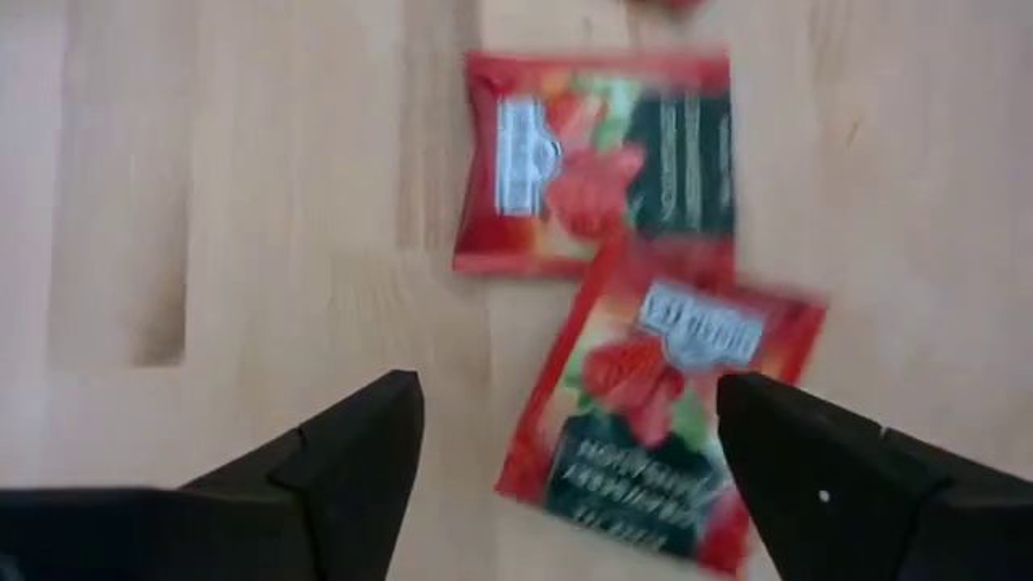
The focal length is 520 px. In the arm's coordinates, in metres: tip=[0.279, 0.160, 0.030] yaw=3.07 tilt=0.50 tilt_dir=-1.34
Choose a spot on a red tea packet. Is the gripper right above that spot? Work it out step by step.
Red tea packet: pixel (615, 459)
Spot straight below the gripper: (578, 376)
Error right in the image: about 0.010 m
Error up in the image: about -0.022 m
Image right, in the arm's axes = (cos(yaw), sin(yaw)) = (cos(3.07), sin(3.07)) = (-0.997, 0.072)
Image up, in the arm's axes = (-sin(yaw), cos(yaw)) = (-0.072, -0.997)
Move = error right * image right + error up * image up = 0.010 * (-0.997, 0.072) + (-0.022) * (-0.072, -0.997) = (-0.008, 0.023) m
New position = tip + move = (0.279, 0.160) + (-0.008, 0.023) = (0.271, 0.183) m
Distance to move = sqrt((-0.008)^2 + 0.023^2) = 0.024 m
Lined up (within 0.02 m)? 0.024 >= 0.02, so no
